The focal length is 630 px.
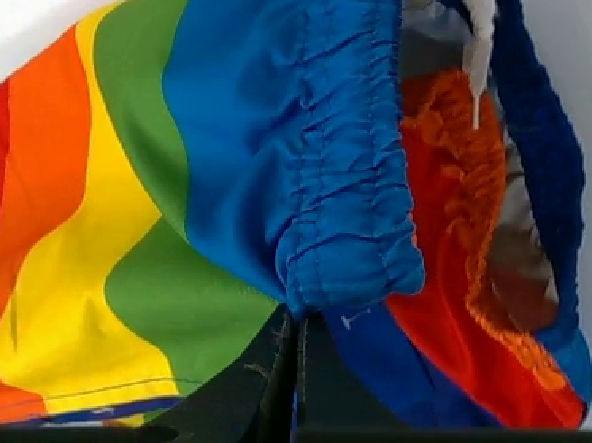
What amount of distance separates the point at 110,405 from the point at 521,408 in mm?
171

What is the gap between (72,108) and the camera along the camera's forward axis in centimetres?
26.6

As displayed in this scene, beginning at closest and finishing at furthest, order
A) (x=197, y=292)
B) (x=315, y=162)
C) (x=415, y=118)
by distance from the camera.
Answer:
(x=315, y=162) < (x=197, y=292) < (x=415, y=118)

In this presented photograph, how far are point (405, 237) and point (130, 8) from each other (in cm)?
14.0

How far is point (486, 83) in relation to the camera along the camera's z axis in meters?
0.26

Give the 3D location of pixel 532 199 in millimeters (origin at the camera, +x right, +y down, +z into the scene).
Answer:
(103, -10, 266)

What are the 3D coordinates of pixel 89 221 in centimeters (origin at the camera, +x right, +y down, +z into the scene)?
(-8.0, 0.0, 24.6)

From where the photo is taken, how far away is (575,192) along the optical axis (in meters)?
0.25

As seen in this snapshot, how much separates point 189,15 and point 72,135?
95mm

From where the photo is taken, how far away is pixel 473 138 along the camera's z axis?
0.887 ft

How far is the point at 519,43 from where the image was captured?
0.24m

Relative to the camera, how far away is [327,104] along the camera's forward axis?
0.508 ft

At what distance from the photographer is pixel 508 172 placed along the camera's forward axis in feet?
0.90

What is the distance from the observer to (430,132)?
0.905 ft

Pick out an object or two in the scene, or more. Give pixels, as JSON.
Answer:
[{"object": "small white strip", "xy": [476, 15]}]

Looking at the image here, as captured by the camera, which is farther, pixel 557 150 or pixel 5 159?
pixel 5 159

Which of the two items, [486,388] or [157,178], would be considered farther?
[486,388]
